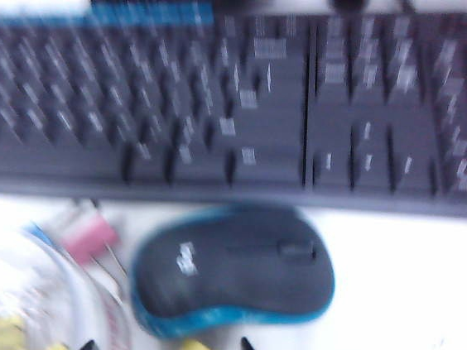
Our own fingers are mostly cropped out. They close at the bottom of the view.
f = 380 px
Ignoring sideways offset, the mouse at pixel (236, 264) is ahead of the fingertips along the gripper's pointing direction by 5.9 cm.
With respect to the fingers, the mouse at pixel (236, 264) is located on the right.
Measured along the approach axis, the fingertips are short of the black keyboard at pixel (191, 103) by 15.7 cm.
